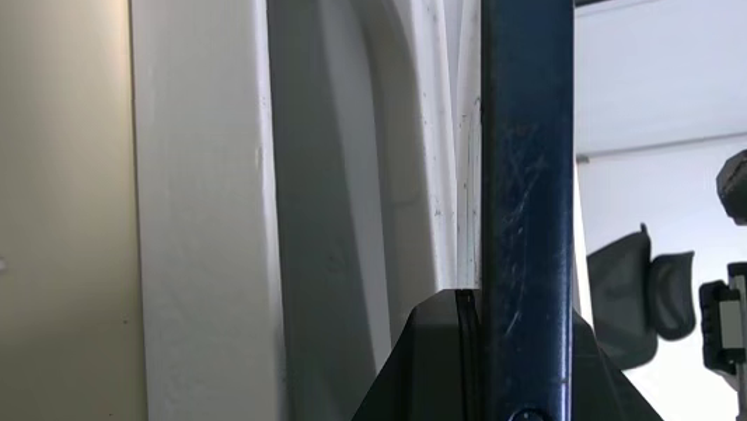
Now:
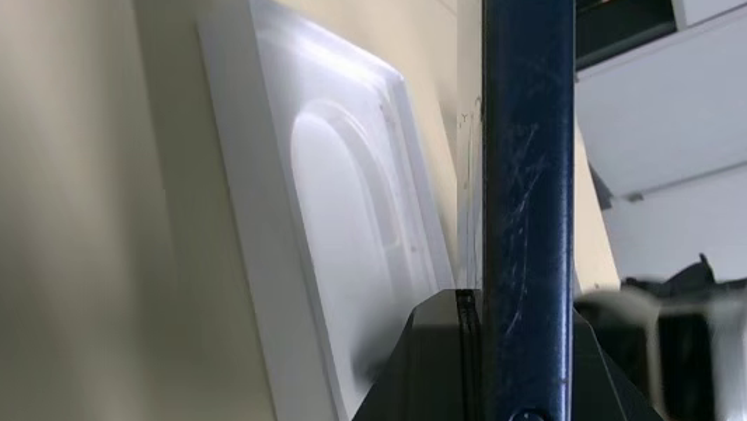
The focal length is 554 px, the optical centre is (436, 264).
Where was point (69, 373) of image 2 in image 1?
out of view
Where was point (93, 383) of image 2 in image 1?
out of view
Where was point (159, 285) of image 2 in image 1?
out of view
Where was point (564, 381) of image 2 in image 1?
on the gripper
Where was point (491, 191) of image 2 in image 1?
on the gripper
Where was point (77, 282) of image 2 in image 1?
out of view
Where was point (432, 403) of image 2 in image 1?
on the gripper
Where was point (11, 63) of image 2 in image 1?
out of view
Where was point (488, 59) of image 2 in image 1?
on the gripper
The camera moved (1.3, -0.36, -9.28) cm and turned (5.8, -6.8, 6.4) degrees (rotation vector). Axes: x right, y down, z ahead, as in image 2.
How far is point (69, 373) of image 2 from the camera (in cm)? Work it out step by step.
Same point in image 1: out of view, so can't triangulate
Estimated depth ≈ 11.7 cm
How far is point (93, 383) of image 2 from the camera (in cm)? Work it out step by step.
Same point in image 1: out of view, so can't triangulate
Estimated depth ≈ 12.1 cm
